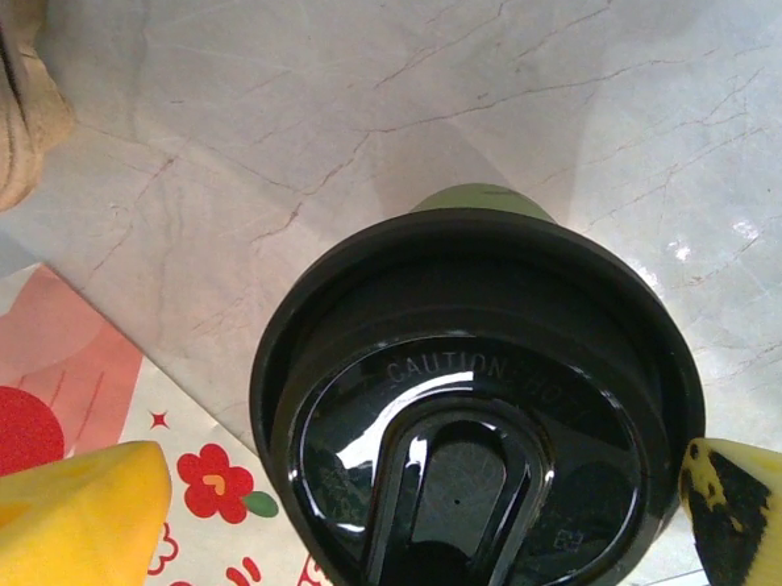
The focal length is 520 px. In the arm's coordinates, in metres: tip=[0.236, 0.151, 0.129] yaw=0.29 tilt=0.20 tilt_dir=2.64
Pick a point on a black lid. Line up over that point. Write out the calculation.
Black lid: pixel (474, 403)
Spot straight below the gripper: (423, 467)
Offset right in the image ~ 0.008 m
Offset up in the image ~ 0.016 m
Image right, in the arm's axes = (cos(yaw), sin(yaw)) = (cos(0.29), sin(0.29)) = (0.958, 0.286)
Image up, in the arm's axes = (-sin(yaw), cos(yaw)) = (-0.286, 0.958)
Move = offset right * image right + offset up * image up = 0.008 * (0.958, 0.286) + 0.016 * (-0.286, 0.958) = (0.003, 0.018) m
Goal = tip + move = (0.236, 0.151) + (0.003, 0.018) = (0.239, 0.169) m
Distance to move = sqrt(0.003**2 + 0.018**2) = 0.018 m
Lined up before the move (within 0.02 m)? 0.018 < 0.02, so yes
